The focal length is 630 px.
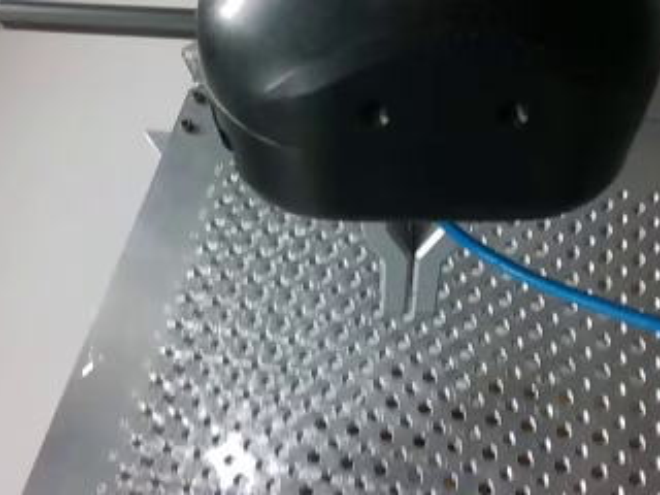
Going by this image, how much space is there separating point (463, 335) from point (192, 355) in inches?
6.89

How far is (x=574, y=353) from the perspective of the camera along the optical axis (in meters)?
0.373

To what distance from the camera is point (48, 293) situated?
0.499 meters

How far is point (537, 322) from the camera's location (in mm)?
386

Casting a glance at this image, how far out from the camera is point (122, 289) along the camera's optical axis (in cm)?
44.5

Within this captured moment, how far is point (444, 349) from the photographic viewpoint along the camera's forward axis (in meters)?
0.387

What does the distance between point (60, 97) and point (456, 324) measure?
0.434m

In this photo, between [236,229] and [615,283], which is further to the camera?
[236,229]

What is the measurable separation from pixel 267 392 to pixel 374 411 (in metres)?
0.068

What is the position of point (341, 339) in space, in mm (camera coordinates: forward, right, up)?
(402, 7, -59)

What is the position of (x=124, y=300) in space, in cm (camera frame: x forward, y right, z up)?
(44.1, -14.2, -3.7)

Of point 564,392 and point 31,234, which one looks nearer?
point 564,392

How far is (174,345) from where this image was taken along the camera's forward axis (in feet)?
1.370

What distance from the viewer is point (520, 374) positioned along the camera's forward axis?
373 mm

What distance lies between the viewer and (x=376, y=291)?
1.357ft

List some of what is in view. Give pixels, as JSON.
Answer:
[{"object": "blue cable", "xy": [640, 318]}]

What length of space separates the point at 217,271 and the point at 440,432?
0.186 meters
